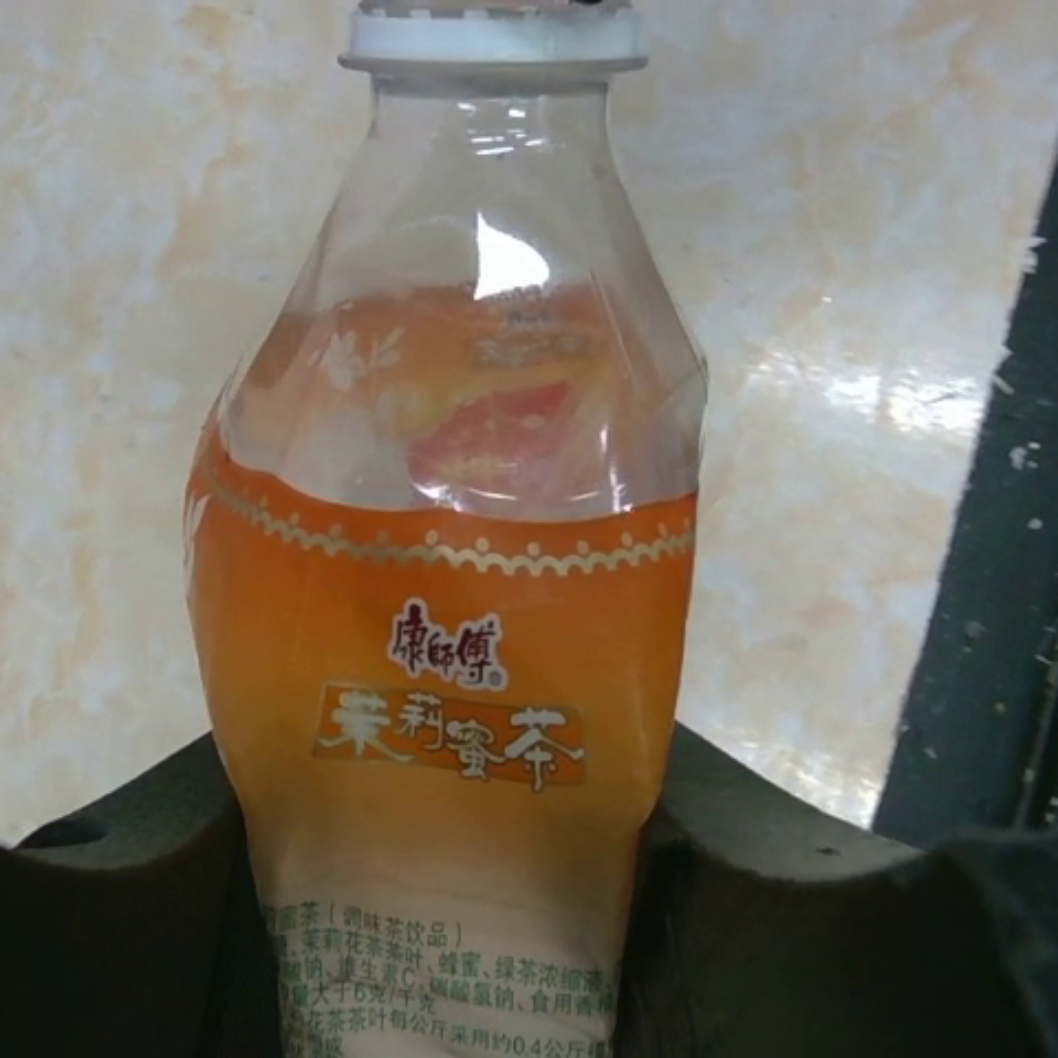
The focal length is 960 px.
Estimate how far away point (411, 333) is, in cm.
8.6
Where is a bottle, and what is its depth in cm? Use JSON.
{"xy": [444, 486], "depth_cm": 8.0}
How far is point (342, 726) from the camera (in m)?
0.080
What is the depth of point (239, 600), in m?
0.086
